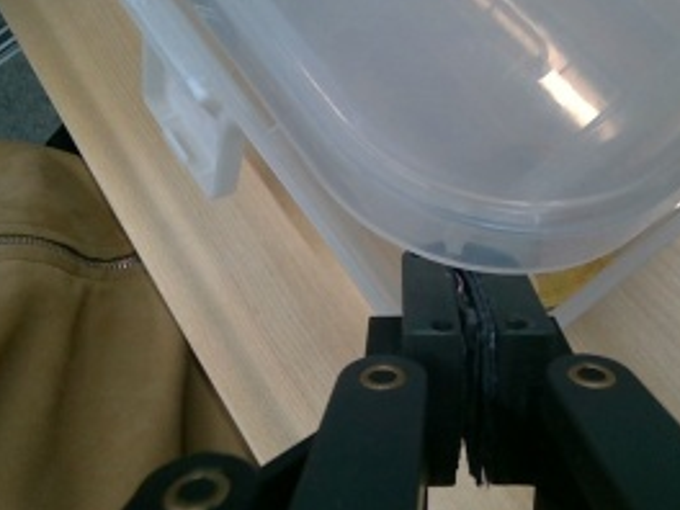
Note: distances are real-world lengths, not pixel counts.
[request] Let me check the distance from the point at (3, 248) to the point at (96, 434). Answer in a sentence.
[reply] distance from the point at (3, 248) to the point at (96, 434) is roughly 9.5 cm
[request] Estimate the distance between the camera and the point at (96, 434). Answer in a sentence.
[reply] The distance between the lens and the point at (96, 434) is 27.6 cm.
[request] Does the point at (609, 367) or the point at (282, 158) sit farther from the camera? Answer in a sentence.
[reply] Of the point at (609, 367) and the point at (282, 158), the one with the larger depth is the point at (282, 158).
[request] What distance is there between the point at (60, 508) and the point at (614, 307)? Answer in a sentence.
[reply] A string stretched from the point at (60, 508) to the point at (614, 307) would measure 25.0 cm.
